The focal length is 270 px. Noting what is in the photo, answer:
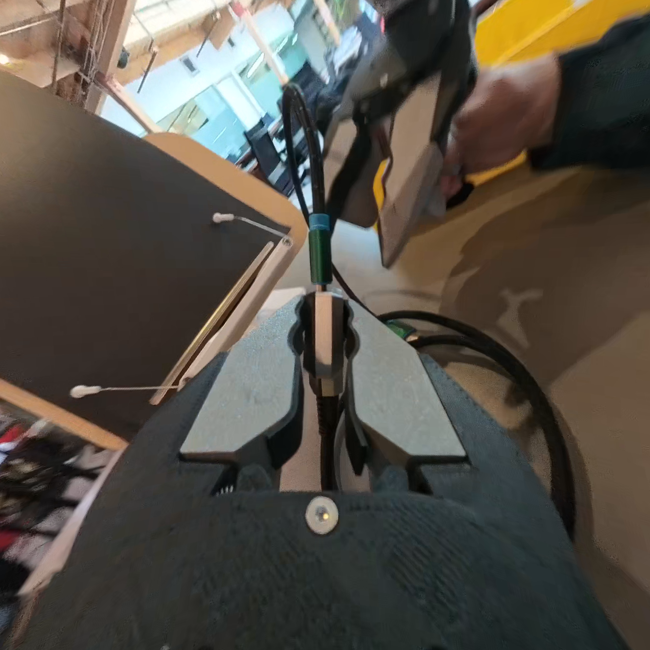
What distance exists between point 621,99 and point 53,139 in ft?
1.72

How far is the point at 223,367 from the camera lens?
0.289 ft

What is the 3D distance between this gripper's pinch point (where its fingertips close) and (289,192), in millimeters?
2882

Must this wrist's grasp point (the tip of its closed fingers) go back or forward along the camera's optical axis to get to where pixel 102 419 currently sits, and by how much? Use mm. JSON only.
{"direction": "forward", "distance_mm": 87}

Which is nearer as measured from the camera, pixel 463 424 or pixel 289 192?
pixel 463 424

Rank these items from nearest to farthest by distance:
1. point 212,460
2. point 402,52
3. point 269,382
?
point 212,460
point 269,382
point 402,52

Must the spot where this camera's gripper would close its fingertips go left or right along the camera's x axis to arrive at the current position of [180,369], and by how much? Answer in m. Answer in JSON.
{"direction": "left", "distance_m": 0.141}

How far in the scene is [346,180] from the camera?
0.19m

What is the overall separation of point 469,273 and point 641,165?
0.13 metres

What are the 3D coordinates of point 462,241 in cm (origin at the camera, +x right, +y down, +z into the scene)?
(14.2, -8.6, 28.2)

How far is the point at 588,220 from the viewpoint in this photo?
21.1 centimetres

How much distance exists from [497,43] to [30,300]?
61.2 centimetres

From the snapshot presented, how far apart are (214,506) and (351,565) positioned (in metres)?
0.03

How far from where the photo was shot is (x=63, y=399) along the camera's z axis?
0.24m

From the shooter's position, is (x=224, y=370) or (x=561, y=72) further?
(x=561, y=72)

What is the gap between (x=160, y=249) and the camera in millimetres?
301

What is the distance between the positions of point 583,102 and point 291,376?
0.870ft

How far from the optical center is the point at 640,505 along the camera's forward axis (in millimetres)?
118

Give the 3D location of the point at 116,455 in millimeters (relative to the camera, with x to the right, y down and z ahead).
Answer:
(-368, 230, 482)

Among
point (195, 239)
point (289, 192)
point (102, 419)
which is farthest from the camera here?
point (289, 192)

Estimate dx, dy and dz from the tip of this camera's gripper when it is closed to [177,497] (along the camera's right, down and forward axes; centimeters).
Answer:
(-3.0, 5.0, -9.7)

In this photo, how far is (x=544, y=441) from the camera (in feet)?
0.49

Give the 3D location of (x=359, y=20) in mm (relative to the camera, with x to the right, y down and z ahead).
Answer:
(306, -2738, 2454)

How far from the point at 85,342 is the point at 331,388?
0.26 meters

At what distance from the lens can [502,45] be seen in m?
0.35

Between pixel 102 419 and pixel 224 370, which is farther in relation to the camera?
pixel 102 419

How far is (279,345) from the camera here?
3.84 inches
